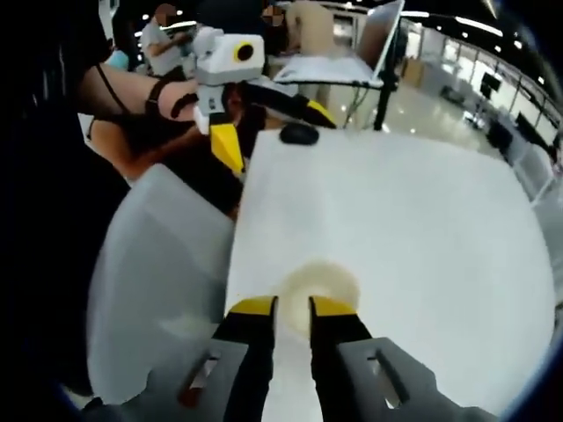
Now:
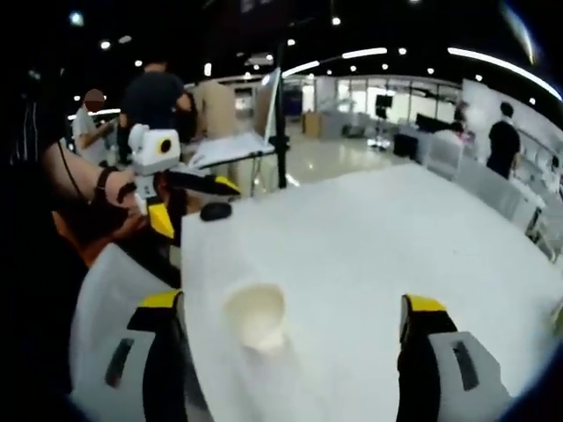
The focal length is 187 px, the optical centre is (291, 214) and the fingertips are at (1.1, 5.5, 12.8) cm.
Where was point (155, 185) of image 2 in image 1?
[224, 98]
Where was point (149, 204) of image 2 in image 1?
[213, 123]
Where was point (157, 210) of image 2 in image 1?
[222, 132]
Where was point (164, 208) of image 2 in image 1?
[233, 129]
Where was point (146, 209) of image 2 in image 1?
[207, 128]
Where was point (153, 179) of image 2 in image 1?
[222, 92]
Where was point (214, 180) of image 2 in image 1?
[305, 104]
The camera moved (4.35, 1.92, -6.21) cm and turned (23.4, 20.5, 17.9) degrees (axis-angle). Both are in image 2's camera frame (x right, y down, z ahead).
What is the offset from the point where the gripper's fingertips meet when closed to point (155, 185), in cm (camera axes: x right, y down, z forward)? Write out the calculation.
Match in image 1: (224, 98)
Lens distortion: too large to triangulate
Depth by eye: about 23.3 cm
Right of the camera: about -21.3 cm
Down from the camera: about -4.5 cm
From the fingertips = (right, down, depth) - fingertips = (-21.3, -4.5, 23.3) - (1.1, 5.5, 12.8) = (-22.4, -10.0, 10.5) cm
Between the fingers? no
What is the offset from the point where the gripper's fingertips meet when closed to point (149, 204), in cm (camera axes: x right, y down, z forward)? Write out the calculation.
Match in image 1: (213, 123)
Lens distortion: too large to triangulate
Depth by eye: about 20.2 cm
Right of the camera: about -19.4 cm
Down from the camera: about -1.3 cm
From the fingertips = (right, down, depth) - fingertips = (-19.4, -1.3, 20.2) - (1.1, 5.5, 12.8) = (-20.5, -6.8, 7.4) cm
Between the fingers? no
